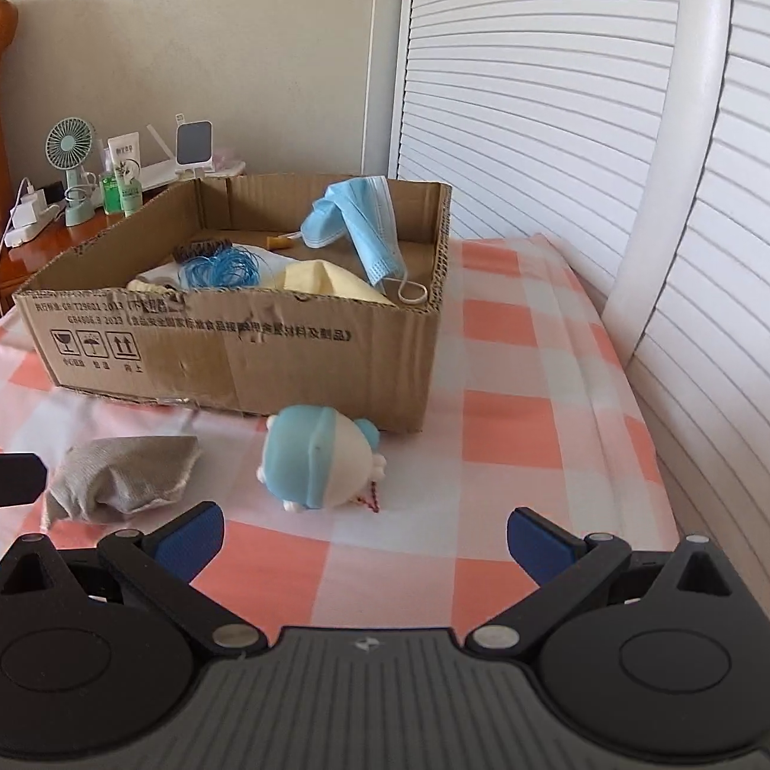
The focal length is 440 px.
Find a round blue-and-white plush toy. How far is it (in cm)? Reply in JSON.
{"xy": [321, 458], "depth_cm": 17.8}
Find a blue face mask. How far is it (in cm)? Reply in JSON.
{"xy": [357, 207], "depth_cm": 29.0}
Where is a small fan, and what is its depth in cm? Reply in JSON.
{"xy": [71, 137], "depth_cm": 55.8}
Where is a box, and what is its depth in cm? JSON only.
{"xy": [255, 351], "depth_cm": 20.6}
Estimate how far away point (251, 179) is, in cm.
38.0
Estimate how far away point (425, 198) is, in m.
0.37
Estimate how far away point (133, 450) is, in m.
0.20
